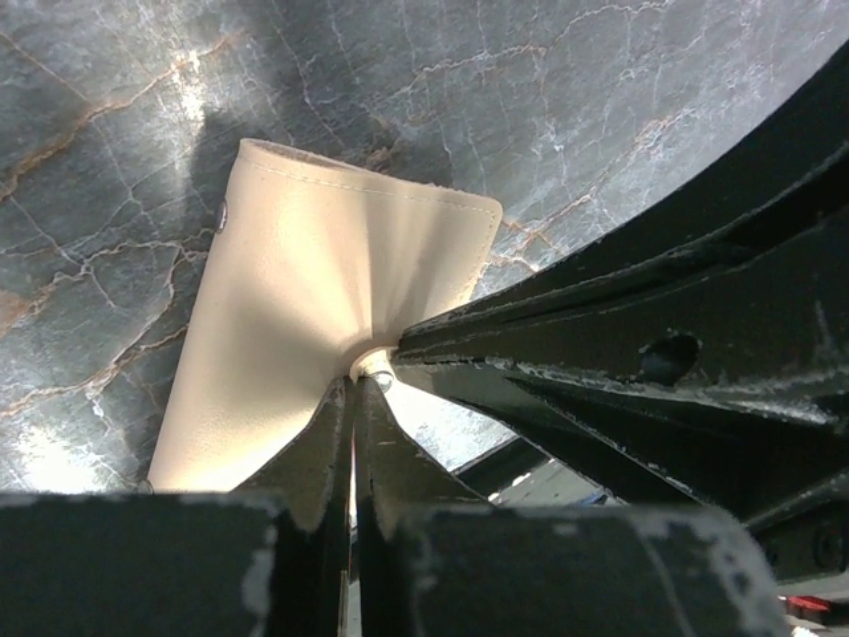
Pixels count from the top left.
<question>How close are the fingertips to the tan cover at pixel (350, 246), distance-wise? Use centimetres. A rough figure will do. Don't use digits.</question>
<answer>four centimetres</answer>
